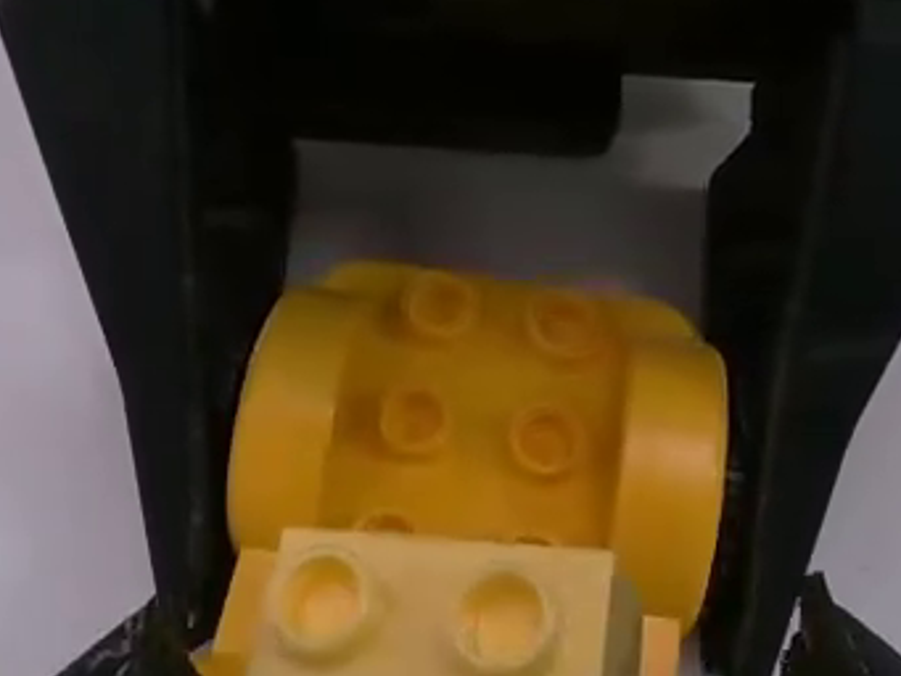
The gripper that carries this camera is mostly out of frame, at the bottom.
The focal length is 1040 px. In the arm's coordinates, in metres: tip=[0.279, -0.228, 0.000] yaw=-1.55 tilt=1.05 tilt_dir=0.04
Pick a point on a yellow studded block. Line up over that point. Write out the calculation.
Yellow studded block: pixel (418, 400)
Where the gripper would land: (479, 663)
Offset right in the image ~ -0.006 m
Offset up in the image ~ 0.028 m
Image right, in the arm's axes = (cos(yaw), sin(yaw)) = (cos(-1.55), sin(-1.55)) = (0.021, -1.000)
Image up, in the arm's axes = (-sin(yaw), cos(yaw)) = (1.000, 0.021)
Move = offset right * image right + offset up * image up = -0.006 * (0.021, -1.000) + 0.028 * (1.000, 0.021) = (0.028, 0.007) m
Goal = tip + move = (0.279, -0.228) + (0.028, 0.007) = (0.307, -0.221) m
Distance to move = sqrt(0.028**2 + 0.007**2) = 0.029 m
Lined up already (within 0.02 m)? 0.029 >= 0.02, so no
